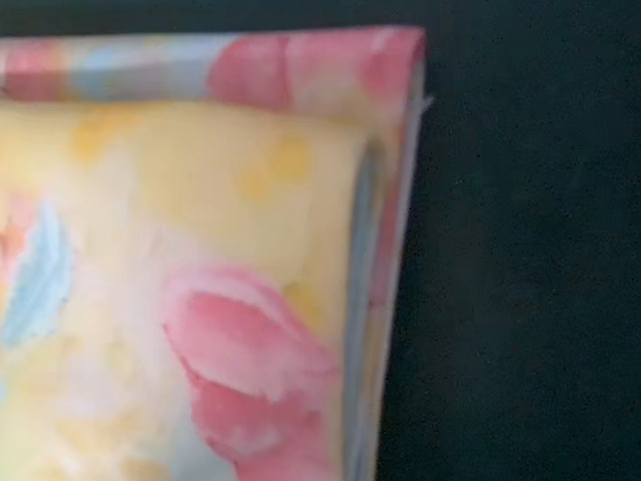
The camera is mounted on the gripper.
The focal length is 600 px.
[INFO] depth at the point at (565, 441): 8.8 cm
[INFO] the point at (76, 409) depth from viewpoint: 10.0 cm
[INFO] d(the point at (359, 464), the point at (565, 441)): 2.8 cm
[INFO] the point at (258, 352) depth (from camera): 9.4 cm
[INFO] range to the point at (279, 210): 9.2 cm
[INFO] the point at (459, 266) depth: 9.4 cm
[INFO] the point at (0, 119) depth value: 10.1 cm
